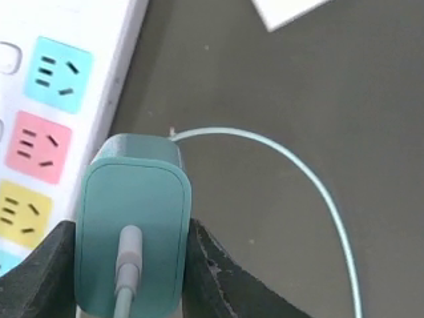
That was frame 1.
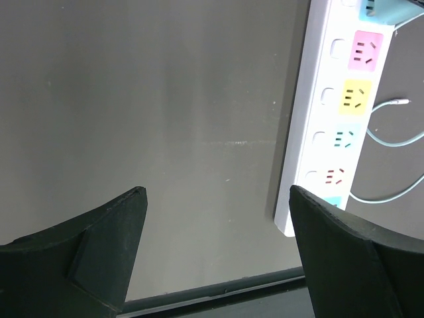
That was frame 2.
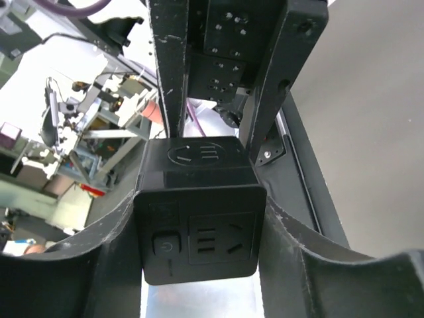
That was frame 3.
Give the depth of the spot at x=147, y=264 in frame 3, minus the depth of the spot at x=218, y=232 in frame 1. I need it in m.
-0.19 m.
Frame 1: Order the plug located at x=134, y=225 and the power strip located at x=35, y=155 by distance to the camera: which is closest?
The plug.
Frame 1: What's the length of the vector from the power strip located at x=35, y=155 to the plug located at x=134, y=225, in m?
0.17 m.
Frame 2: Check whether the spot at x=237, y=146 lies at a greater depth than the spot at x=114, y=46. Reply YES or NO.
YES.
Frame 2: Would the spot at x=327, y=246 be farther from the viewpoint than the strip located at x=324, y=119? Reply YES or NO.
NO.
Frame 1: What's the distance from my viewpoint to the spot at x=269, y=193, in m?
0.30 m.
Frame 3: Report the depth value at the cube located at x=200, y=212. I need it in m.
0.12 m.
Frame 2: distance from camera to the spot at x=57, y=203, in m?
0.23 m.
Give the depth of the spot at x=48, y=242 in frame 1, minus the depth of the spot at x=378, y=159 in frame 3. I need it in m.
-0.26 m.
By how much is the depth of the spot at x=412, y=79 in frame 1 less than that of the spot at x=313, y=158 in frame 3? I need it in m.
0.18 m.
